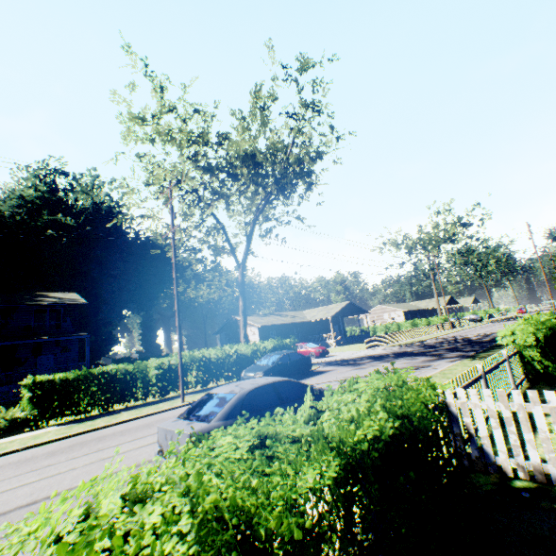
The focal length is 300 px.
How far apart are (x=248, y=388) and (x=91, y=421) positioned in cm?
1103

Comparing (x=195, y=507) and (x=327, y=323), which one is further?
(x=327, y=323)

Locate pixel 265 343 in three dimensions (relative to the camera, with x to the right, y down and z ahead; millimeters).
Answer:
(-895, 4906, 23025)

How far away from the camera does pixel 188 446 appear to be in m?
2.51

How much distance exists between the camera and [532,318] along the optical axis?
40.6 ft

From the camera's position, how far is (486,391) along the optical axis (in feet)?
15.6

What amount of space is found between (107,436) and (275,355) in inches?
372

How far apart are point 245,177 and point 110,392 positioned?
17.6 m

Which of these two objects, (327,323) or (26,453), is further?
(327,323)

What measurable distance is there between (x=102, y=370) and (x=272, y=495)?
1690 centimetres

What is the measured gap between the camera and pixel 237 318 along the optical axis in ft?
152

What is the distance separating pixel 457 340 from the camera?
2796cm

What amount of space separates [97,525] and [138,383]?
1757 centimetres

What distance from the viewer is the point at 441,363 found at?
52.7 feet

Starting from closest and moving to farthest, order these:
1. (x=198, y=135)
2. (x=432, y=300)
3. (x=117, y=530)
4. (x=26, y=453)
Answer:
(x=117, y=530), (x=26, y=453), (x=198, y=135), (x=432, y=300)

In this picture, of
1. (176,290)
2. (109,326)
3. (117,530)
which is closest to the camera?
(117,530)

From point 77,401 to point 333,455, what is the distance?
54.5 feet

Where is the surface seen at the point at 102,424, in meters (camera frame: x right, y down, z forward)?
(-7.10, 5.92, 12.65)

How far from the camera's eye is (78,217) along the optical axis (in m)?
49.8

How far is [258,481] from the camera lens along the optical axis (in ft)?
6.44

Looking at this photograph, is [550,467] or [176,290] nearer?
[550,467]

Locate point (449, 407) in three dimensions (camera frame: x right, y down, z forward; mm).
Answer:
(2946, 2209, 5141)

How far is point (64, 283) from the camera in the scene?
47.6 meters
